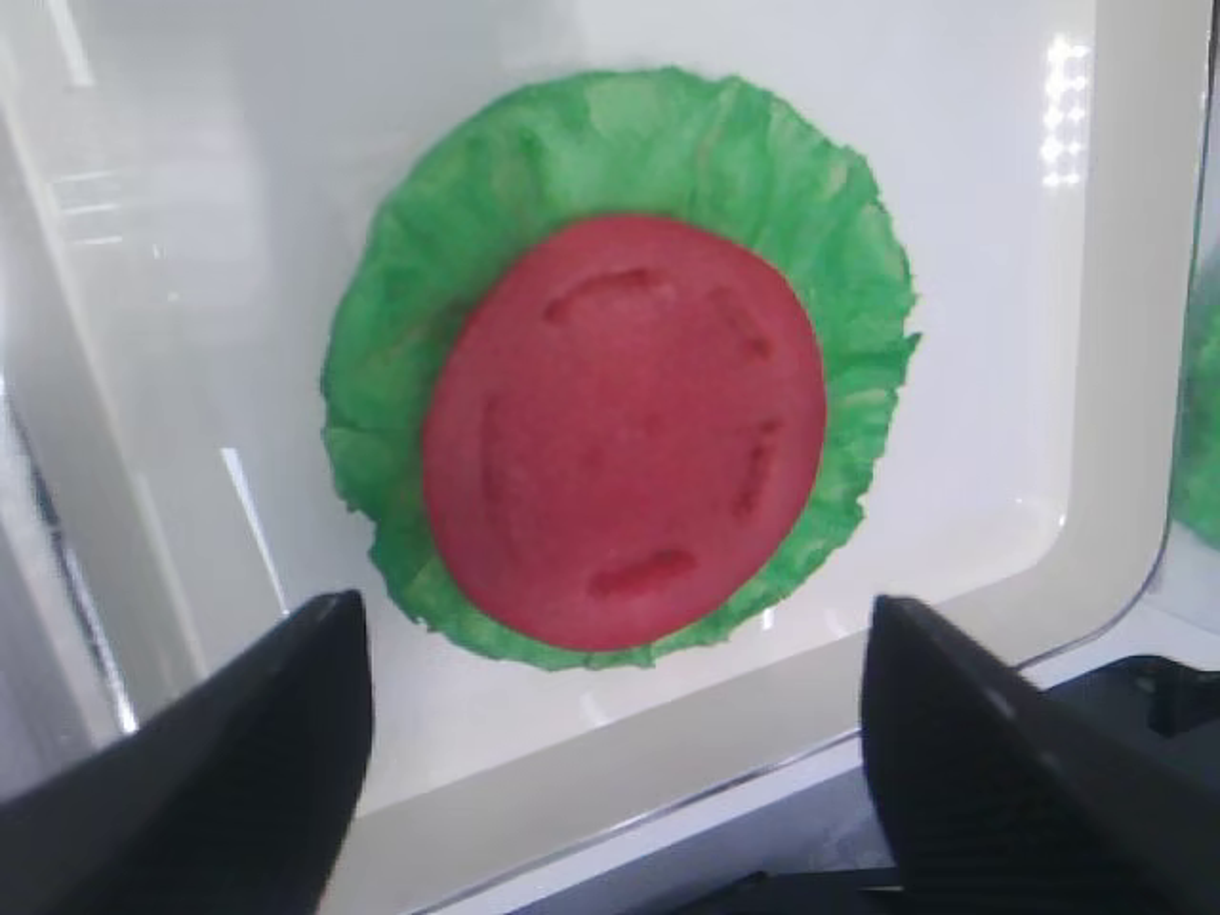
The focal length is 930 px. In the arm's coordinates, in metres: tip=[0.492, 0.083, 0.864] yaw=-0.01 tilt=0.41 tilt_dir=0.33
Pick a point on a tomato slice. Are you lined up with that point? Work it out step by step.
Tomato slice: pixel (624, 429)
Spot straight below the gripper: (502, 505)
Error right in the picture ≈ 0.024 m
Error up in the picture ≈ 0.011 m
Picture right, in the arm's axes = (cos(yaw), sin(yaw)) = (cos(-0.01), sin(-0.01)) = (1.000, -0.010)
Picture up, in the arm's axes = (-sin(yaw), cos(yaw)) = (0.010, 1.000)
Move = error right · picture right + error up · picture up = 0.024 · (1.000, -0.010) + 0.011 · (0.010, 1.000) = (0.024, 0.011) m
Target = tip + move = (0.492, 0.083) + (0.024, 0.011) = (0.516, 0.094) m
Length of the move = √(0.024² + 0.011²) = 0.026 m
Lined up (within 0.02 m)? 0.026 ≥ 0.02, so no
